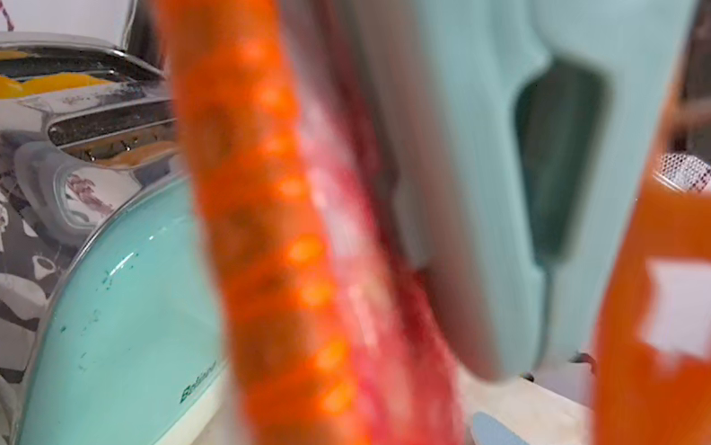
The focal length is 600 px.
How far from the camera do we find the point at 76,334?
260 mm

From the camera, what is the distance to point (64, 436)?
26.9 cm

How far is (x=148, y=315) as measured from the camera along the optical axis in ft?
0.99

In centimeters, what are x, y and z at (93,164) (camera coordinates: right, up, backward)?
(-11.8, 2.2, -29.8)

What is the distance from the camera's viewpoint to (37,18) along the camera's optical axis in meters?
0.54

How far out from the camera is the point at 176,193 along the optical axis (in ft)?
1.01

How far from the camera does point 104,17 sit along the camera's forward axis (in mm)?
633

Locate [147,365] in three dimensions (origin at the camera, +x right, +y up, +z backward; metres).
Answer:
(-0.105, -0.071, -0.318)

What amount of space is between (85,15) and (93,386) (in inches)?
16.62

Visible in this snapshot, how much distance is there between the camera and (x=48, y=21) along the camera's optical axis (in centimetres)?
55.1

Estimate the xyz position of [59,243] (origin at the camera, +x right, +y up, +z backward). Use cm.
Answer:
(-12.1, -1.0, -26.7)

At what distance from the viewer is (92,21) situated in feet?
2.03

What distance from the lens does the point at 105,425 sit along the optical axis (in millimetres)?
297
